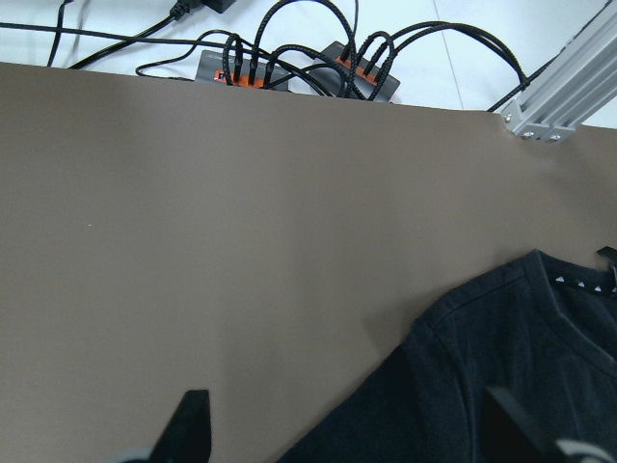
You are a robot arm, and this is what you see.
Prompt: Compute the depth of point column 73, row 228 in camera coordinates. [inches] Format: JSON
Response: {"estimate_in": 11.3}

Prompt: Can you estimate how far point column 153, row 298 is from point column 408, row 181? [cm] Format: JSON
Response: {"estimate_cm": 22.5}

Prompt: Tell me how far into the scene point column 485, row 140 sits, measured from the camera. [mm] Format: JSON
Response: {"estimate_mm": 431}

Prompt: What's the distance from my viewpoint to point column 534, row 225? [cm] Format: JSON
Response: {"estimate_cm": 40.8}

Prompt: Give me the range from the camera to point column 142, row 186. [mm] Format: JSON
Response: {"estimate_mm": 312}

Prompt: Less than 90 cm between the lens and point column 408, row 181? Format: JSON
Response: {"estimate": true}

